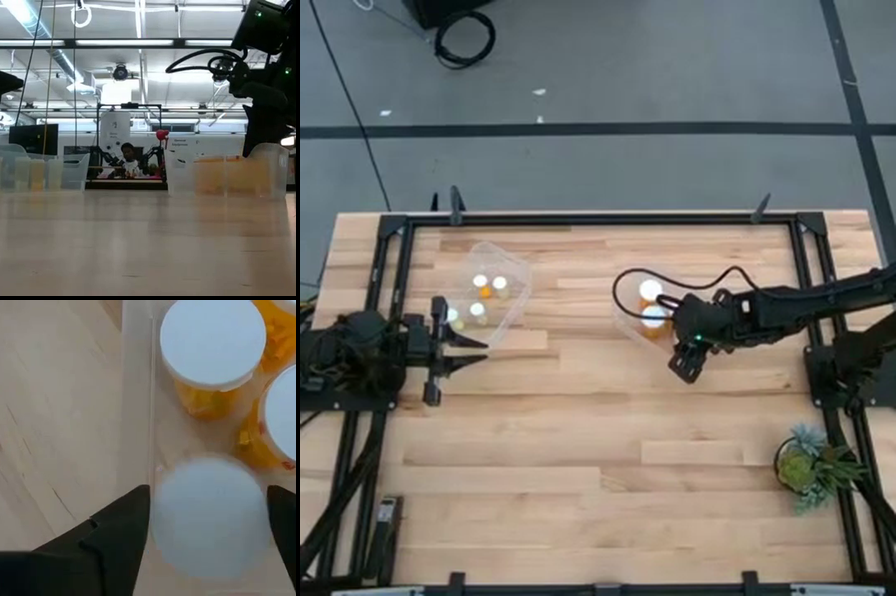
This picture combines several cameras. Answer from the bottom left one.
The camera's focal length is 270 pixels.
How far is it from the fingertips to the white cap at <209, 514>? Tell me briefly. The distance from the fingertips to the white cap at <209, 514> is 1.7 cm.
